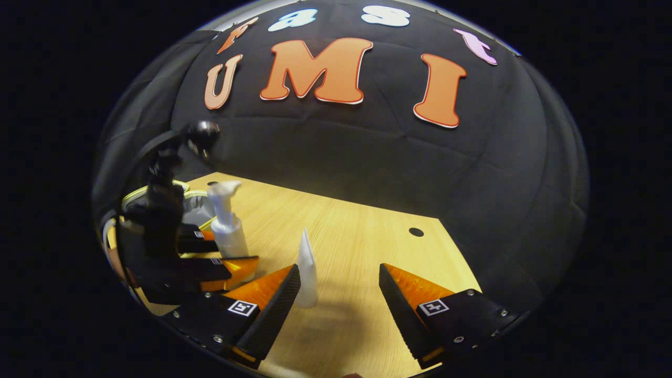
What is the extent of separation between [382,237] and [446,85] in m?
0.573

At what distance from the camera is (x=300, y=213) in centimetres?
51.2

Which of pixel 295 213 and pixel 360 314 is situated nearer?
pixel 360 314

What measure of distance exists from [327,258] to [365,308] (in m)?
0.156

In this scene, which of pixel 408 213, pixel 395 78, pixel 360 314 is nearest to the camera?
pixel 360 314

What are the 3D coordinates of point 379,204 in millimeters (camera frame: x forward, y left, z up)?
(602, -153, -44)

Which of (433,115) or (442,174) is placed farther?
(442,174)

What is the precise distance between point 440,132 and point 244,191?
732mm

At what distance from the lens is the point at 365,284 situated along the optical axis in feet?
0.941

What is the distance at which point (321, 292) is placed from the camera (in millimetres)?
258

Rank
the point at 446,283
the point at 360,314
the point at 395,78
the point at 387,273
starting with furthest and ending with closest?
the point at 395,78, the point at 446,283, the point at 360,314, the point at 387,273

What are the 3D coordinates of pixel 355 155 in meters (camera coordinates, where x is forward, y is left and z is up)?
(0.520, -0.056, 0.139)

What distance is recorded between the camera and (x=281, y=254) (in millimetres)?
340

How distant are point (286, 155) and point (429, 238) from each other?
0.582 meters

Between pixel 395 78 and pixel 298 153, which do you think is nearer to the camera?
pixel 395 78

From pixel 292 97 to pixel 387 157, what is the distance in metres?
0.383

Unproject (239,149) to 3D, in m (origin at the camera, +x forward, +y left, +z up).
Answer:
(0.587, 0.409, 0.208)

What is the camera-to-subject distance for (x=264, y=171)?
0.624m

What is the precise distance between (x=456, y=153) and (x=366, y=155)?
1.017ft

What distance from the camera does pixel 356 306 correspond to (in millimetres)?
232

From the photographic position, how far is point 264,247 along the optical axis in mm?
349

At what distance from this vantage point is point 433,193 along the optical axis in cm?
52.7

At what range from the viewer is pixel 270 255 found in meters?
0.328
